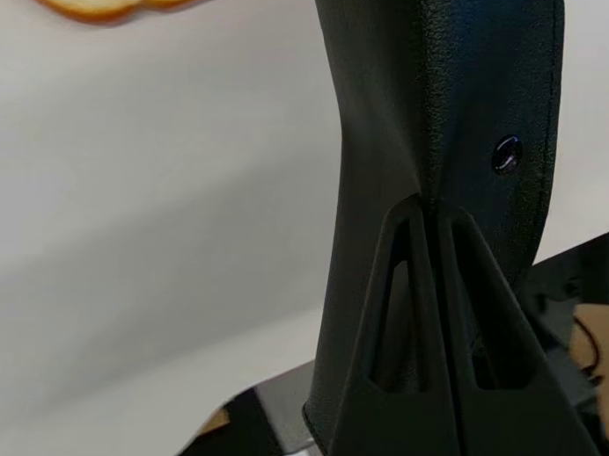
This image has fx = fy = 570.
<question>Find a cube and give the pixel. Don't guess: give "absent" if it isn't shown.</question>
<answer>absent</answer>
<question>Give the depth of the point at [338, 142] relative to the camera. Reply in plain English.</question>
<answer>Estimated at 0.260 meters.</answer>
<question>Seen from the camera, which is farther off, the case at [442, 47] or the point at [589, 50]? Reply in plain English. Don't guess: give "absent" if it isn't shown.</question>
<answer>The point at [589, 50].</answer>
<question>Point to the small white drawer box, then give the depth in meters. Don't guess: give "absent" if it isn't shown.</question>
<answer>absent</answer>
